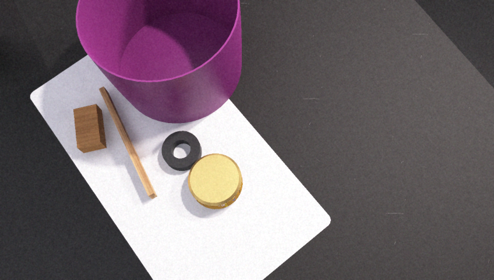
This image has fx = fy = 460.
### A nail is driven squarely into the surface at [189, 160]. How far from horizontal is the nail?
~89°

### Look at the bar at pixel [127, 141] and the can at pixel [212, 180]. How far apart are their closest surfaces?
~5.7cm

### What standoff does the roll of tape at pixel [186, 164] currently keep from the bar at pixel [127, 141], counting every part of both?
~3.7cm

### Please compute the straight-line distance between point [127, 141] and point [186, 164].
~10.6cm

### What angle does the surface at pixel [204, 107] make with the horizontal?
~86°

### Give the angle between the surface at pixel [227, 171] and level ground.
~0°

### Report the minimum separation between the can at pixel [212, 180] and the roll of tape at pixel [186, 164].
~0.6cm

